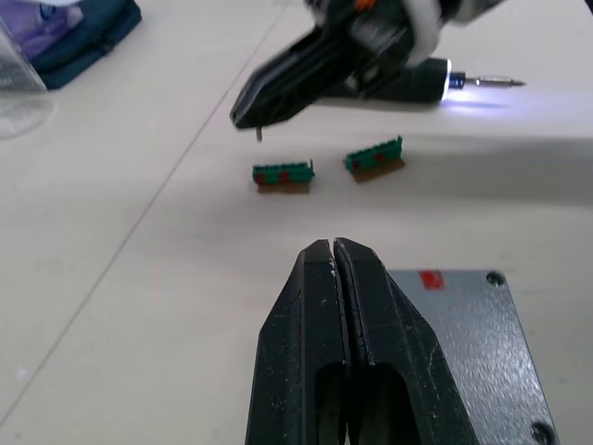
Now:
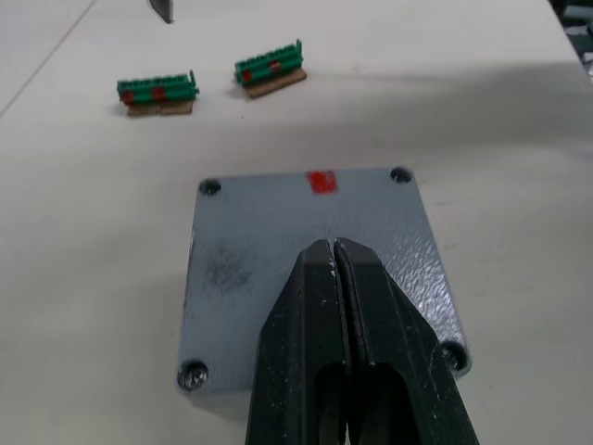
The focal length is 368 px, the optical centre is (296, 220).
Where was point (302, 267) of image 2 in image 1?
on the gripper
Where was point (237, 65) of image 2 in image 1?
[348, 156]
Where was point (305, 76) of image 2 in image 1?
[403, 164]
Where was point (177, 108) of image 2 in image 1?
[297, 188]
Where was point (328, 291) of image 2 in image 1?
on the gripper
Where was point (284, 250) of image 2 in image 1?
hidden
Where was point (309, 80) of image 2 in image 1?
[407, 167]
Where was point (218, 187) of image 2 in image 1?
hidden
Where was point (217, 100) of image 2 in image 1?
[328, 183]
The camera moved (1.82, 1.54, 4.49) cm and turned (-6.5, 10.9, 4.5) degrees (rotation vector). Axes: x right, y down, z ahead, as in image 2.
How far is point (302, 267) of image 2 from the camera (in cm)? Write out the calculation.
Match in image 1: it moves with the camera, so can't triangulate
Estimated depth ≈ 8.2 cm
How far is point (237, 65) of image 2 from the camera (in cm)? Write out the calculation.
Match in image 1: (348, 156)
Lens distortion: small
Corrected for the turn = (348, 156) rotated by (6.5, -10.9, -4.5) degrees = (271, 111)
Disparity in y = 111 − 65 = 46 px
Pixels from centre = 111 − 220 = -109 px
Depth = (focal length × move down − pixels from centre × move ahead) ÷ disparity = (368 × 1.54 − (-109) × 4.49) ÷ 46 = (566.72 − (-489.41)) ÷ 46 = 1056.13 ÷ 46 = 23.0 cm
